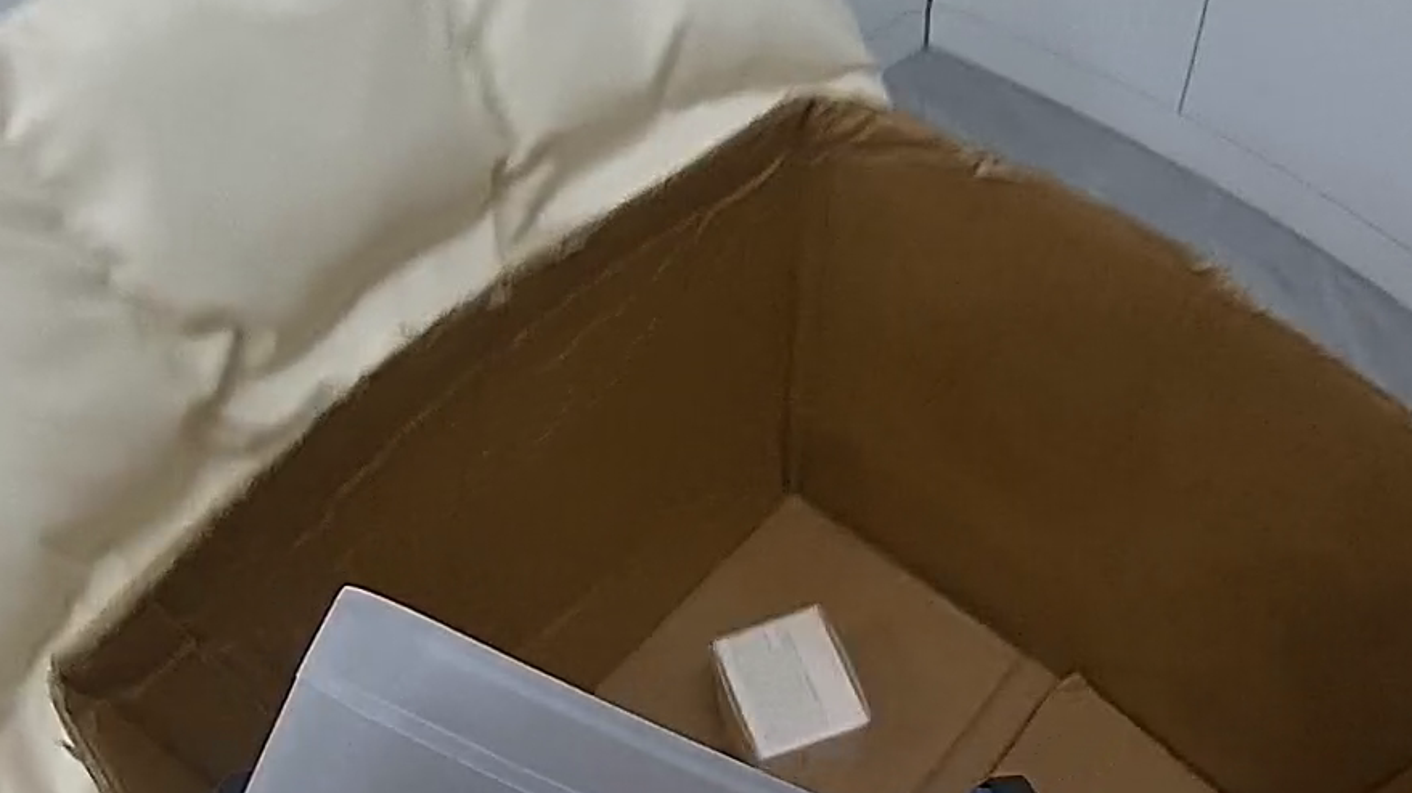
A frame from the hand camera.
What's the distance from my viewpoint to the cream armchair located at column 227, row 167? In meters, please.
0.302 meters
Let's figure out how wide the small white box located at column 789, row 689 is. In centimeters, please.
4.6 centimeters
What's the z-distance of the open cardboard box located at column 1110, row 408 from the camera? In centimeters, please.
27.4 centimeters
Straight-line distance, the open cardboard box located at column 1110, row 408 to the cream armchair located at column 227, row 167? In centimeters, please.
29.7 centimeters
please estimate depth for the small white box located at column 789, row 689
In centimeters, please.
33.9 centimeters
